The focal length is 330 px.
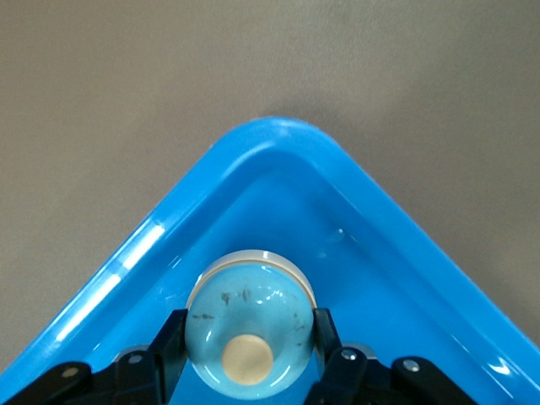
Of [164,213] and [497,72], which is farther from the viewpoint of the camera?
[497,72]

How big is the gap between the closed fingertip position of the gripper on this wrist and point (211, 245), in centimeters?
4.5

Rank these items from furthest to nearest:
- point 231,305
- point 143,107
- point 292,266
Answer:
1. point 143,107
2. point 292,266
3. point 231,305

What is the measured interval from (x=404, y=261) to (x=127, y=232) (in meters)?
0.14

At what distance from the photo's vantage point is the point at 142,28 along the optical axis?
0.542 ft

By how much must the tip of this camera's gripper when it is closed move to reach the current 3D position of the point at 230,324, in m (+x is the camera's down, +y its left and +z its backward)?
(-0.014, 0.005, 0.039)

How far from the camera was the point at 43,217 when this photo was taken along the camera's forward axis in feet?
0.59

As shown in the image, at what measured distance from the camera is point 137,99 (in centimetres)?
17.0

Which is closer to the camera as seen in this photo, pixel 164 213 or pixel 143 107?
pixel 164 213

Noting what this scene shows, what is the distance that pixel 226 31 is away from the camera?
0.540 ft

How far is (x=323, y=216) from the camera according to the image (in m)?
0.17

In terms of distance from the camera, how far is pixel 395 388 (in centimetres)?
10.2

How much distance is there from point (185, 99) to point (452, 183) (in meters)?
0.15

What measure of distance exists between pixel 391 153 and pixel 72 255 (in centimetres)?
18.4

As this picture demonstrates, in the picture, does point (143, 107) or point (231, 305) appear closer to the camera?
point (231, 305)

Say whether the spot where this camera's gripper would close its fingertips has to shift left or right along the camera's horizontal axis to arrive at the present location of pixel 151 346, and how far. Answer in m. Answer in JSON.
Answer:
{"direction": "left", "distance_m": 0.034}

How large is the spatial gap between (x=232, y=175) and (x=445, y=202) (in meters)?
0.12

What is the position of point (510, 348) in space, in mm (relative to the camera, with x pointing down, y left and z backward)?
(68, -112, -152)

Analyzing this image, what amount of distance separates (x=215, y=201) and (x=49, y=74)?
113 millimetres

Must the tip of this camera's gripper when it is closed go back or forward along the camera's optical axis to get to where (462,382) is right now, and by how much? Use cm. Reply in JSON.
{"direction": "forward", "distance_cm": 2.2}

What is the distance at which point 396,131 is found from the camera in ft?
0.56

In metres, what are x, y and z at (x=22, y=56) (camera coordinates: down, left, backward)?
(-0.077, 0.130, -0.168)

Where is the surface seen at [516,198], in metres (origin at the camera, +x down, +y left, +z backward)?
(-0.003, -0.131, -0.174)

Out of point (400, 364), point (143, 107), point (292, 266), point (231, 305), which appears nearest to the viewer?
point (400, 364)

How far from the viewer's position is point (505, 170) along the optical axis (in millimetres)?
172

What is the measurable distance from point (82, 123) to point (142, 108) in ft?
0.11

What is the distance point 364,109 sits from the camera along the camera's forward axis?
0.554 ft
